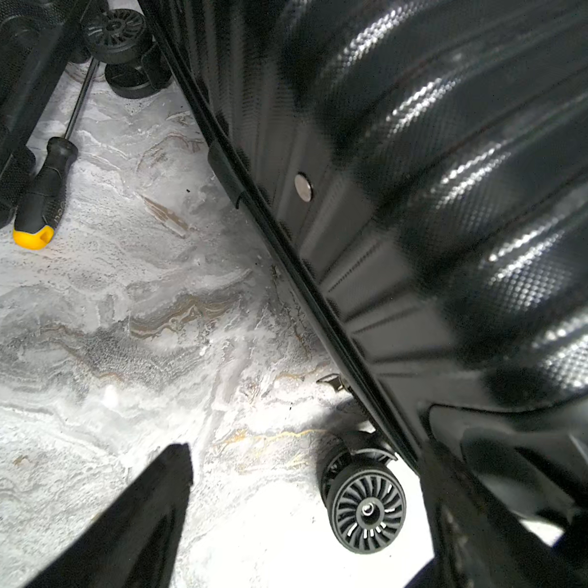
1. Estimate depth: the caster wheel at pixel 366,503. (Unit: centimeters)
~22.3 cm.
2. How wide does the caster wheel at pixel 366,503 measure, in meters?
~0.053 m.
